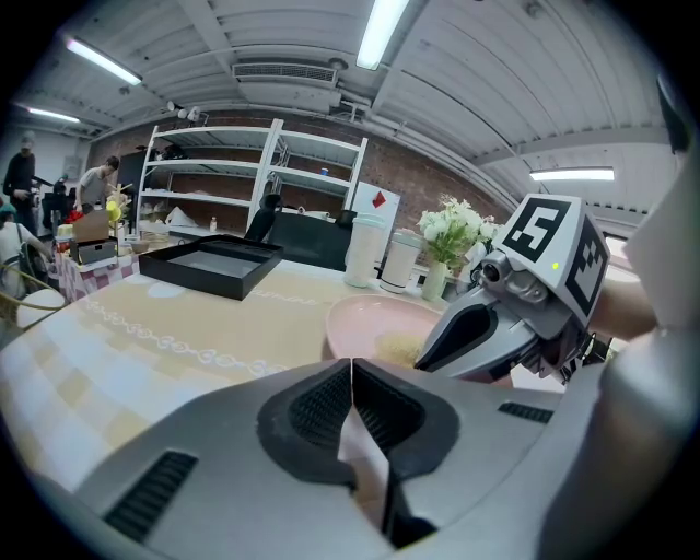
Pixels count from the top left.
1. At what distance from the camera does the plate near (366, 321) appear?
Approx. 10.1 inches
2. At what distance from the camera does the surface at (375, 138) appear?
Approx. 80.5 inches
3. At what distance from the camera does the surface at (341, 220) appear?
Approx. 60.1 inches
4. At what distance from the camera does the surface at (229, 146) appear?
Approx. 65.1 inches
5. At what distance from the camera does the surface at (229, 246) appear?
Approx. 15.7 inches
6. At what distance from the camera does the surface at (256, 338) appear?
Approx. 6.5 inches
